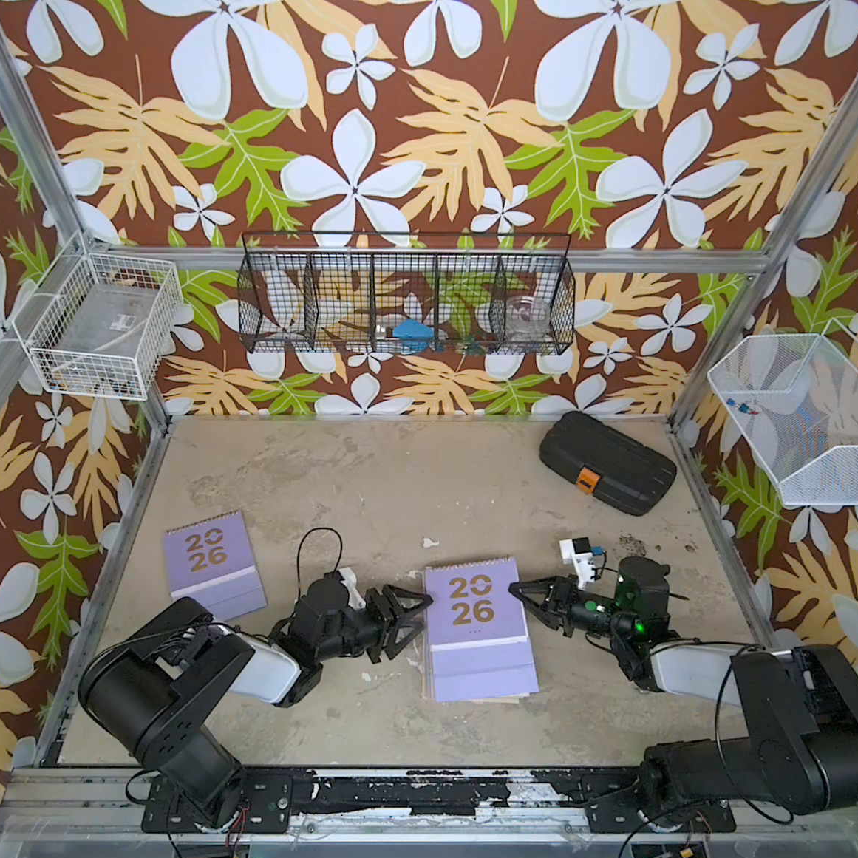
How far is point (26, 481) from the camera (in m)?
0.82
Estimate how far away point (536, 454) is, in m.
1.16
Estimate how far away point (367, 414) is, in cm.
127.5
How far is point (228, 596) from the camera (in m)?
0.96
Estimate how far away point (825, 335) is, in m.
0.84
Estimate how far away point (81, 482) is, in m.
0.97
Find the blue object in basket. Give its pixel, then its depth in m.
(415, 337), 0.956 m
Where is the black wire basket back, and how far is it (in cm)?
(311, 293), 98.8 cm
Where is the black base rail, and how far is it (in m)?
(611, 799), 0.756 m
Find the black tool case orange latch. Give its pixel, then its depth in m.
(626, 474), 1.061 m
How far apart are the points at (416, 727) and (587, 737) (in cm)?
26.0
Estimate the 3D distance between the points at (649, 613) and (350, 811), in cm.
49.0
